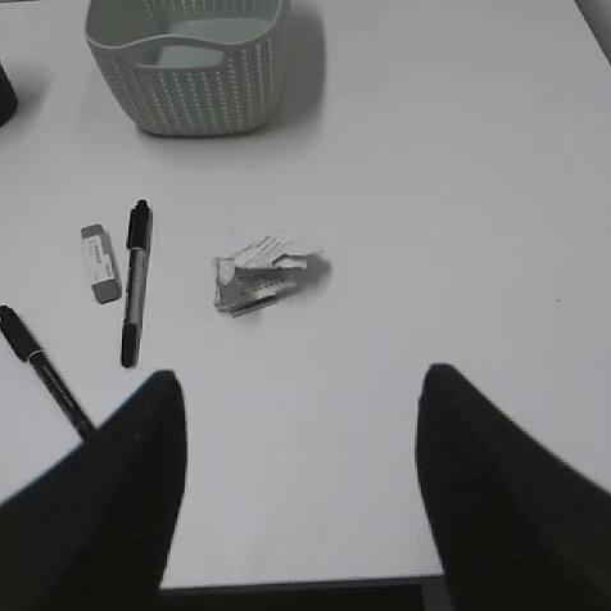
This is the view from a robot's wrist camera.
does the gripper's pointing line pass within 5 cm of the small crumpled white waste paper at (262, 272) no
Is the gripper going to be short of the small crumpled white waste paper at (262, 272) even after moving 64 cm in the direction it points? no
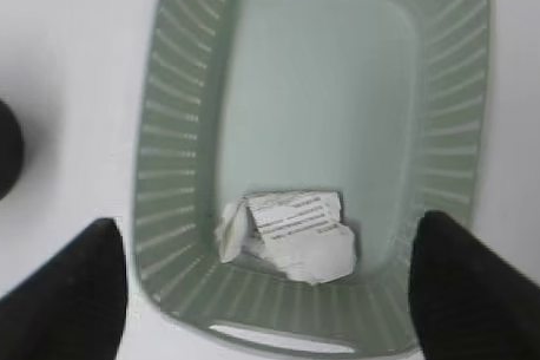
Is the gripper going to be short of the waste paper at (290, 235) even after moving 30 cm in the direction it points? no
